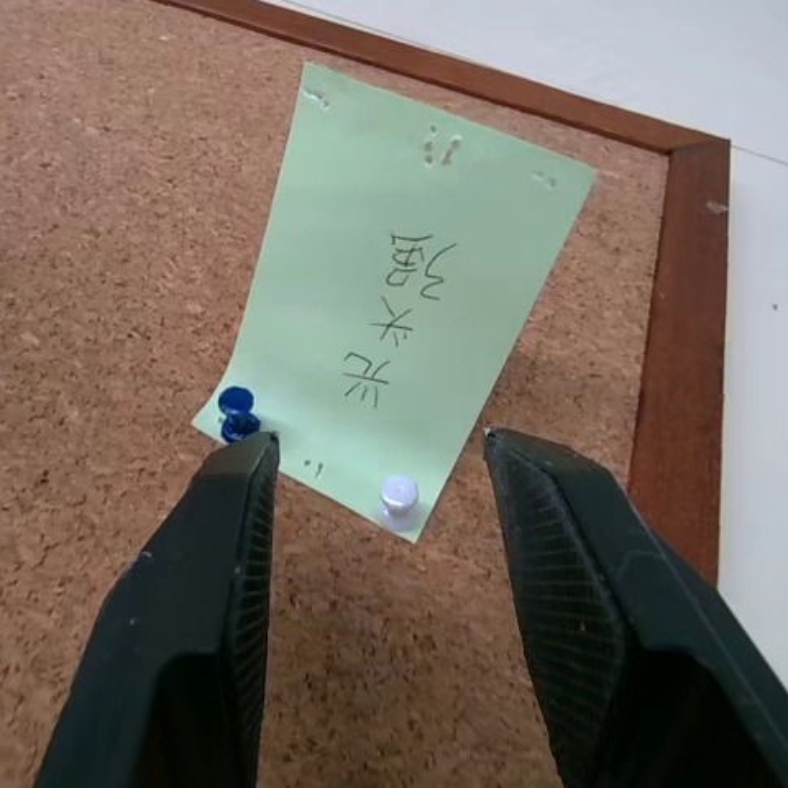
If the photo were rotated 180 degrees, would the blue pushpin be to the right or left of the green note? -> right
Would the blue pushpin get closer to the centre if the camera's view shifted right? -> no
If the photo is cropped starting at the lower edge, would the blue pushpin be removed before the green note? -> yes
